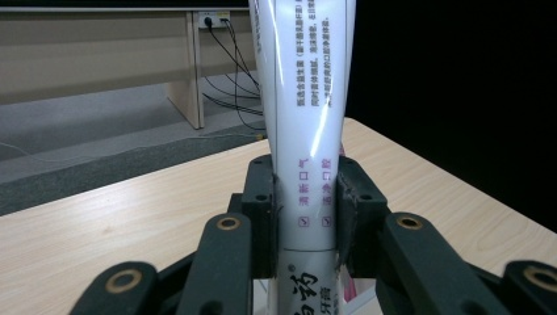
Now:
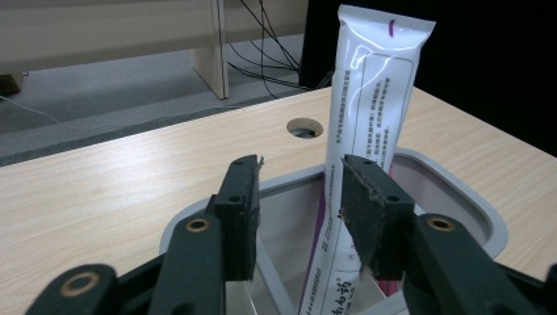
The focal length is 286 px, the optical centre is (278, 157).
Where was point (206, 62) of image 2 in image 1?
[182, 94]
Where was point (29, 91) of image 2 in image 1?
out of view
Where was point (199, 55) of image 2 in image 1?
[174, 87]
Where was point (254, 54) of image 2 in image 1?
[228, 85]
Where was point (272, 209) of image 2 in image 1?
hidden
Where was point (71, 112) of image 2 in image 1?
[41, 144]
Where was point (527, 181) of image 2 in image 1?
[452, 207]
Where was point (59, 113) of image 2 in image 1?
[28, 145]
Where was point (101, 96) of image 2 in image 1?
[74, 127]
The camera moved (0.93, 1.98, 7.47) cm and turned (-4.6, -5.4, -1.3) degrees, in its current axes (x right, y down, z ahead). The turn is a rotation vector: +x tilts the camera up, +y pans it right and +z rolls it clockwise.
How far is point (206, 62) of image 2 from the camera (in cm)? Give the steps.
Match in image 1: (182, 94)
Lens distortion: small
Without the rotation = (182, 94) rotated by (4.6, 5.4, 1.3) degrees = (211, 70)
Disparity in y = 70 − 62 = 8 px, too small to triangulate
Estimated depth ≈ 171.6 cm
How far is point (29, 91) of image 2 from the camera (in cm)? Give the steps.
Match in image 1: out of view, so can't triangulate
Estimated depth ≈ 166.9 cm
